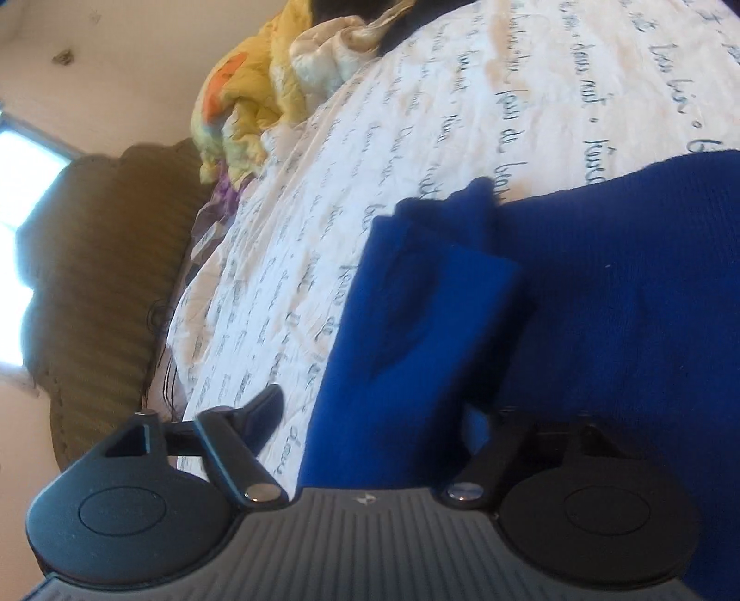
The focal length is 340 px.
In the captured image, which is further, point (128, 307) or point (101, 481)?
point (128, 307)

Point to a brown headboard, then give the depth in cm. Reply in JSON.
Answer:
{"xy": [101, 278], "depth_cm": 102.6}

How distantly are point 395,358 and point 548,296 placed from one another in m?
0.078

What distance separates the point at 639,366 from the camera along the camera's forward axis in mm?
102

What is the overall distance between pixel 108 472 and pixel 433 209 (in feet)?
0.683

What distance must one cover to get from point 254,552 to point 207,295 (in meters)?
0.636

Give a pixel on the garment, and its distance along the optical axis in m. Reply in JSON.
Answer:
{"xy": [417, 324], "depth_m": 0.161}

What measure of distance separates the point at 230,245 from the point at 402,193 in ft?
1.492

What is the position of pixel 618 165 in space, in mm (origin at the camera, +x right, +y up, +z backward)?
(137, 78, -138)

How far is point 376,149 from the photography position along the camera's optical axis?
35.1 cm

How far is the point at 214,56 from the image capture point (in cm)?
150.5

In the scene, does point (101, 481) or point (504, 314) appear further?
point (504, 314)

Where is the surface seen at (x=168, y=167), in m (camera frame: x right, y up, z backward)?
(-1.018, 0.730, -1.454)

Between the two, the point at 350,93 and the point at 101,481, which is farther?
the point at 350,93

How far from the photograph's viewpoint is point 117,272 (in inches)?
42.69

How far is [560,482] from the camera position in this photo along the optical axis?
2.17 inches

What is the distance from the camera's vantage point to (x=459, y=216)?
191mm

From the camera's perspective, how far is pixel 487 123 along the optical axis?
0.230 meters

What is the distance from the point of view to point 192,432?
7.8 cm
